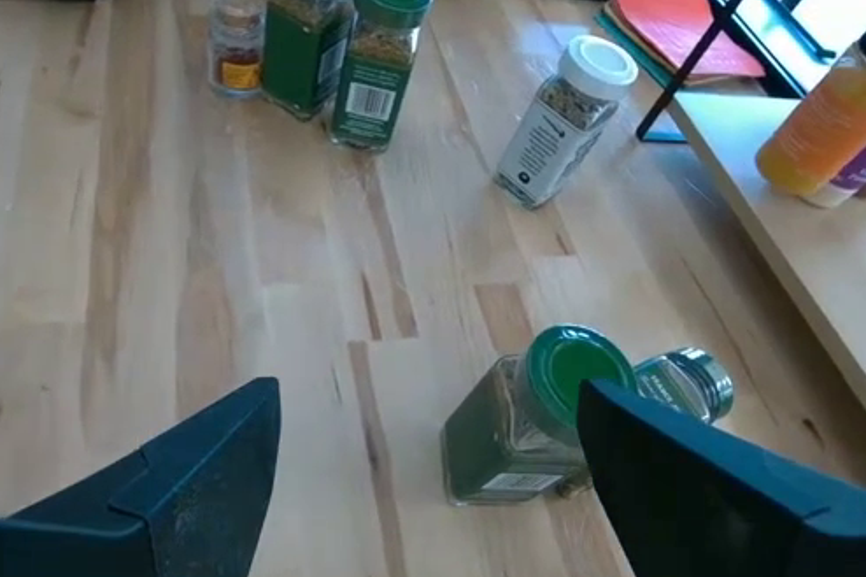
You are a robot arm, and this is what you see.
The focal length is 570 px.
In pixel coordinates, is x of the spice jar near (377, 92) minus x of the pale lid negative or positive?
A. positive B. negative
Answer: B
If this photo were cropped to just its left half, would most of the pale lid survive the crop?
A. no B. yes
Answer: A
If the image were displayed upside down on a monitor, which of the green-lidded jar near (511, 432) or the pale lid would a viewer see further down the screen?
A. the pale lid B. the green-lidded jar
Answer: A
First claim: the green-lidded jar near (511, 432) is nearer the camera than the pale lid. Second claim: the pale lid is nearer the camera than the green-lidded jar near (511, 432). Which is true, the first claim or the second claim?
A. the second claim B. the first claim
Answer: B
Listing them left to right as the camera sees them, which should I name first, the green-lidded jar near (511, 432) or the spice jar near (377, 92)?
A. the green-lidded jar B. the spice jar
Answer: B
